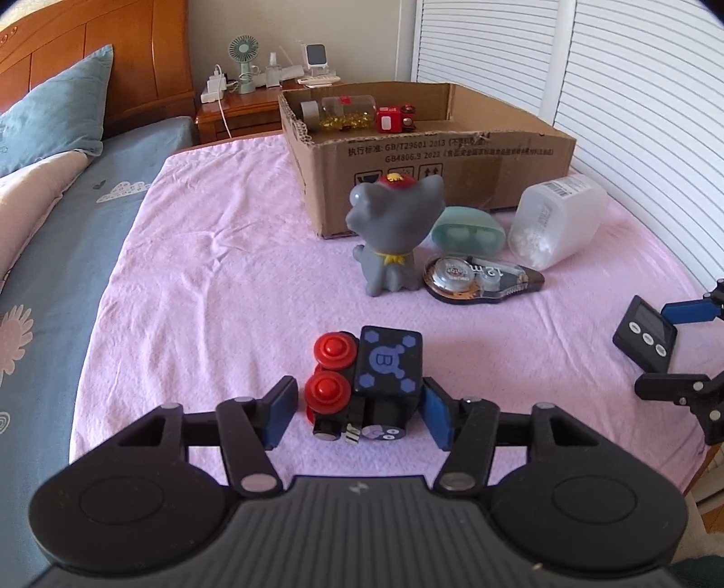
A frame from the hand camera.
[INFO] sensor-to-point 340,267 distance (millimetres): 225
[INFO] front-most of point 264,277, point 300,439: point 300,439
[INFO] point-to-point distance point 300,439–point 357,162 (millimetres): 167
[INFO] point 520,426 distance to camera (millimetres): 87
